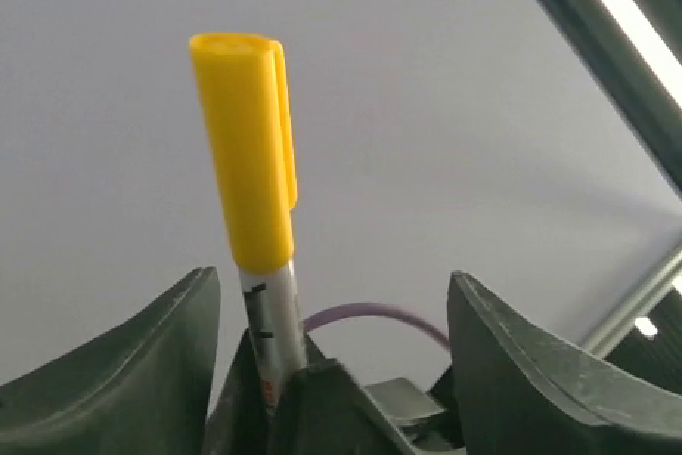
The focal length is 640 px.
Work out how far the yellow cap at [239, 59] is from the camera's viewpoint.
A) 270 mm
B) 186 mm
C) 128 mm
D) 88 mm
D)
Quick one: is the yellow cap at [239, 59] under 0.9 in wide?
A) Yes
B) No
A)
